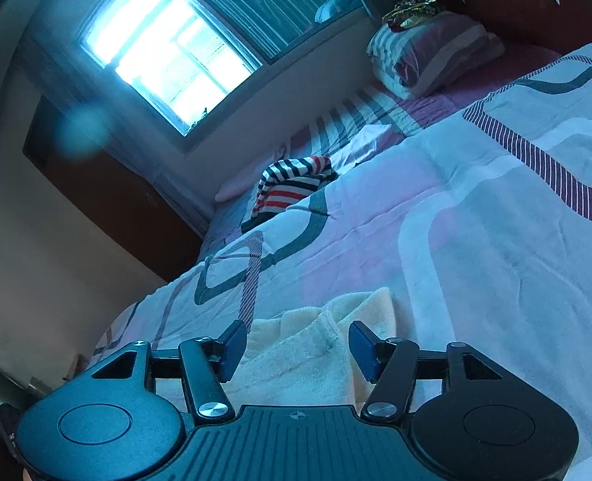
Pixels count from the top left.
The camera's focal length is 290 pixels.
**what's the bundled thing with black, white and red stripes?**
a piece of striped cloth

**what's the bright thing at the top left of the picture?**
a window

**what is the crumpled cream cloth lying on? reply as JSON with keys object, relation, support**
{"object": "cream cloth", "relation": "on", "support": "bed"}

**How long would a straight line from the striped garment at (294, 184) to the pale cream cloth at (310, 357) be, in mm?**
~683 millimetres

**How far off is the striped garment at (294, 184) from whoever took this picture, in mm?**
~837 millimetres

